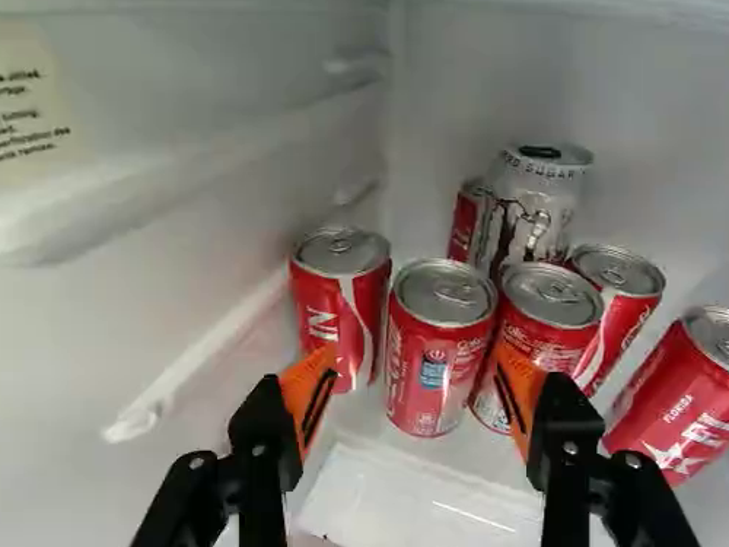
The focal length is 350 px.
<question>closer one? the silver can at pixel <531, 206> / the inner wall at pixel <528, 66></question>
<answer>The silver can.</answer>
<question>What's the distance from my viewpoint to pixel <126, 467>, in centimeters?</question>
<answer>15.2 cm.</answer>
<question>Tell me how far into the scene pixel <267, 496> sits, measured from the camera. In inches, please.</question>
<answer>4.2 in.</answer>
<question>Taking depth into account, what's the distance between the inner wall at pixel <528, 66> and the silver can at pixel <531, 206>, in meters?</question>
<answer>0.140 m.</answer>
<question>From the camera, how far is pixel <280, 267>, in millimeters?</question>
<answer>216 mm.</answer>
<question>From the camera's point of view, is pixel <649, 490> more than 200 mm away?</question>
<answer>No.</answer>
